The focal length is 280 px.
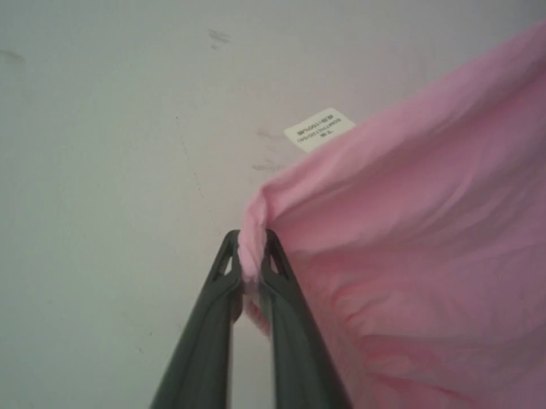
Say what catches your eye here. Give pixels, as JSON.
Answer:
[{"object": "shorts", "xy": [455, 238]}]

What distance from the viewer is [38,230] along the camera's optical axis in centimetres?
15.6

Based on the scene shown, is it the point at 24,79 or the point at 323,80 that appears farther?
the point at 323,80

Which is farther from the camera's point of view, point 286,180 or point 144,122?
point 144,122

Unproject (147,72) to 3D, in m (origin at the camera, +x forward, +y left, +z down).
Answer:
(0.157, 0.074, -0.078)

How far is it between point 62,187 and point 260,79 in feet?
0.45

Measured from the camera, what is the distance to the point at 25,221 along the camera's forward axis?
153mm

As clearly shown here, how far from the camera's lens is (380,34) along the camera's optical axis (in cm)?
19.7

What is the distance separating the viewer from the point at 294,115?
18.9 centimetres

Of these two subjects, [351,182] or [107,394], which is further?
[107,394]

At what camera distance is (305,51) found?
0.18 metres

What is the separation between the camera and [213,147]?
177 mm

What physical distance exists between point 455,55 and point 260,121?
174mm

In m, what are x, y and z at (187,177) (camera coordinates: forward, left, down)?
(0.176, 0.055, -0.017)

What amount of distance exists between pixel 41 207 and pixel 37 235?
18 millimetres

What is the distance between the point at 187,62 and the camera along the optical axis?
6.42 inches

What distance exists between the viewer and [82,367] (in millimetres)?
184

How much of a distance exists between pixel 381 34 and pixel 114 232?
0.23 meters
